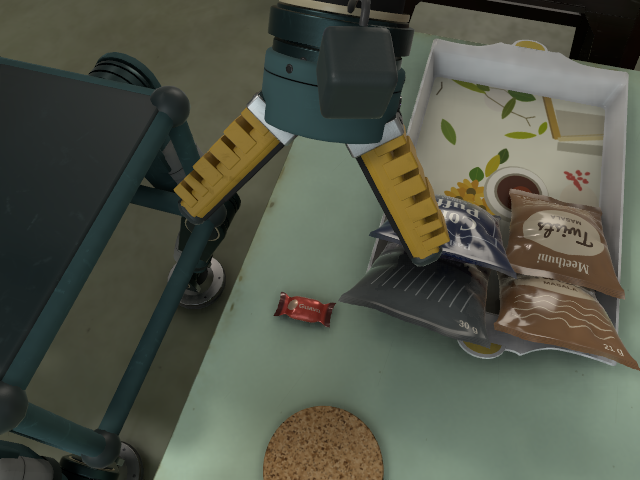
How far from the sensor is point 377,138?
260mm

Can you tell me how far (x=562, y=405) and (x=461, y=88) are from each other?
37.5 centimetres

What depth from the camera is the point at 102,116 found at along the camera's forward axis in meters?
0.448

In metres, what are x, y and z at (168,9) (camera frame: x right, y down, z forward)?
(-0.356, -0.541, 1.271)

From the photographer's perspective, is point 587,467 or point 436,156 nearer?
point 587,467

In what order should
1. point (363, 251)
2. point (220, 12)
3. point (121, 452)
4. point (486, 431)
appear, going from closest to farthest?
point (486, 431)
point (363, 251)
point (121, 452)
point (220, 12)

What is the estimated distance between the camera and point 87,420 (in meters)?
0.816

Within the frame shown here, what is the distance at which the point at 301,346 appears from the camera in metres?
0.504

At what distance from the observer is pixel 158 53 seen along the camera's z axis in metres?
1.199

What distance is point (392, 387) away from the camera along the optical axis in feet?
1.586

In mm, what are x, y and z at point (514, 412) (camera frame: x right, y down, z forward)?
(169, 150, 469)

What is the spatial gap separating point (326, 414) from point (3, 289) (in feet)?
0.885

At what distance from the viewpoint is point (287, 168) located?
1.986ft

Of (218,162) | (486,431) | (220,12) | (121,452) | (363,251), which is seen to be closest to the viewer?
(218,162)

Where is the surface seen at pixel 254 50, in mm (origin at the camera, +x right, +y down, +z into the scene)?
(-145, -418, 1194)

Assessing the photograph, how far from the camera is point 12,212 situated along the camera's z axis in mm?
404

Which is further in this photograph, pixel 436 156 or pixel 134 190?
pixel 436 156

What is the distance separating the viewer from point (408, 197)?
27.5 cm

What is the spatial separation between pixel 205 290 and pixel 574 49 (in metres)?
0.884

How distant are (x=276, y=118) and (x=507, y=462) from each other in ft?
1.172

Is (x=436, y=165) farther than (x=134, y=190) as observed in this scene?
Yes

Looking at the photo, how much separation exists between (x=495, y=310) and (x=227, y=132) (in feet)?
1.125

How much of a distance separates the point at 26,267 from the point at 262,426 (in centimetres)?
23.0
